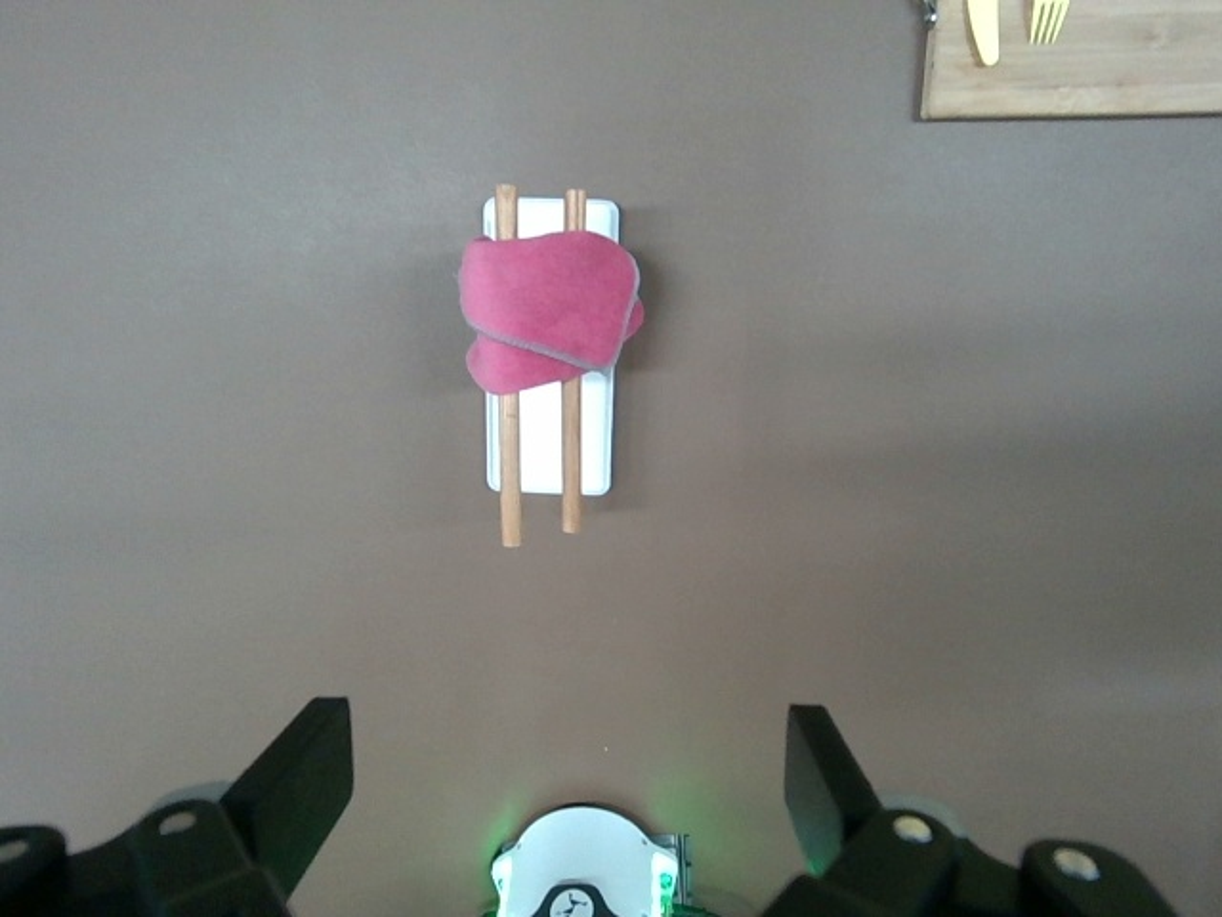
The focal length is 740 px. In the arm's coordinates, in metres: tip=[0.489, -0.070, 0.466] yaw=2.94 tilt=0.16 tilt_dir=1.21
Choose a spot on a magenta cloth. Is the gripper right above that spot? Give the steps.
Magenta cloth: pixel (554, 306)
Where the gripper would land: (618, 403)
Error right in the picture ≈ -0.037 m
Error up in the picture ≈ 0.084 m
Picture right, in the arm's axes = (cos(yaw), sin(yaw)) = (cos(2.94), sin(2.94)) = (-0.980, 0.200)
Picture up, in the arm's axes = (-sin(yaw), cos(yaw)) = (-0.200, -0.980)
Move = error right × picture right + error up × picture up = -0.037 × (-0.980, 0.200) + 0.084 × (-0.200, -0.980) = (0.019, -0.090) m
New position = tip + move = (0.489, -0.070) + (0.019, -0.090) = (0.508, -0.160) m
Length of the move = √(0.019² + (-0.090)²) = 0.092 m
Lined up (within 0.02 m)? 0.092 ≥ 0.02, so no
